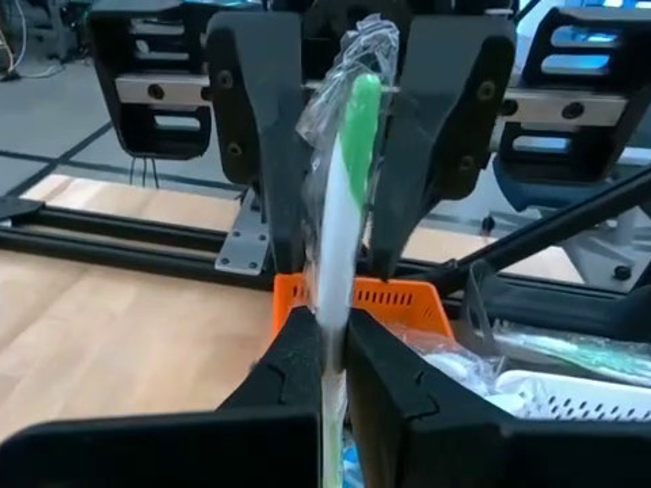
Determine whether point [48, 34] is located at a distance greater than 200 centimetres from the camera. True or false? True.
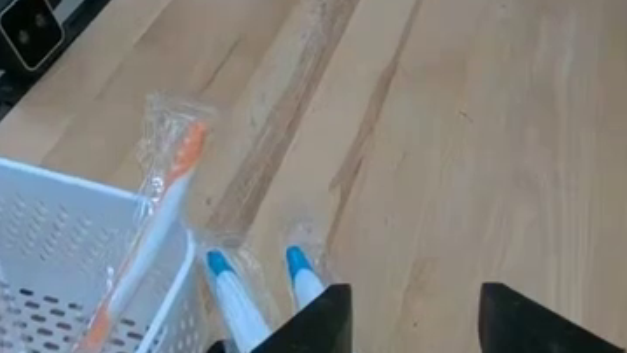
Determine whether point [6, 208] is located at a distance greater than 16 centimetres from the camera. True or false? True.
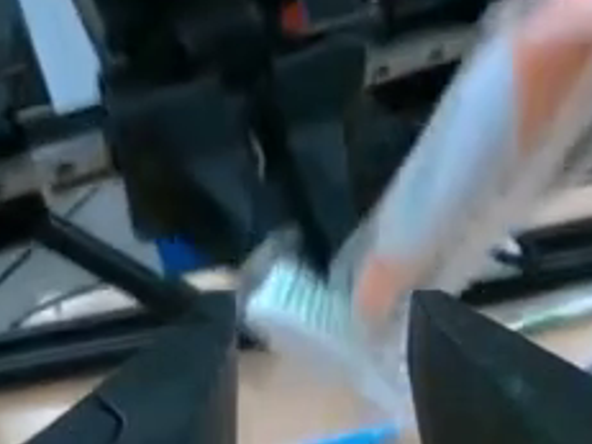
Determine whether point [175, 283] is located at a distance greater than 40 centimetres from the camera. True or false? True.
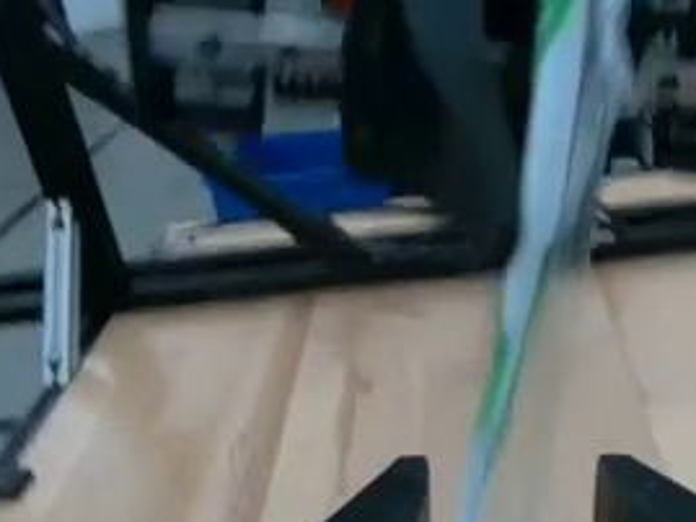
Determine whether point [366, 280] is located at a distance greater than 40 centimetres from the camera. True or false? True.
